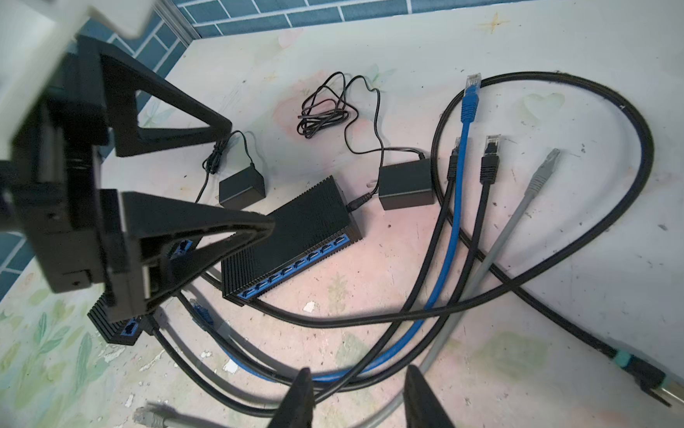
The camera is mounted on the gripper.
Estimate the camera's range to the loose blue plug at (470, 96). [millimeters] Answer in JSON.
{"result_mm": 247}

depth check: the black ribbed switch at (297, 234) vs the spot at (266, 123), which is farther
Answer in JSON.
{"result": "spot at (266, 123)"}

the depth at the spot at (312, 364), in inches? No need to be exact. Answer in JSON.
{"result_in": 9}

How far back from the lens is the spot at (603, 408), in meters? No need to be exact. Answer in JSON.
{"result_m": 0.15}

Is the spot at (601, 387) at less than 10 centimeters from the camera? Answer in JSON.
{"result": false}

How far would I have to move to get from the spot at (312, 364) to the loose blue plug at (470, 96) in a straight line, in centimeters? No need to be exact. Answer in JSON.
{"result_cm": 27}

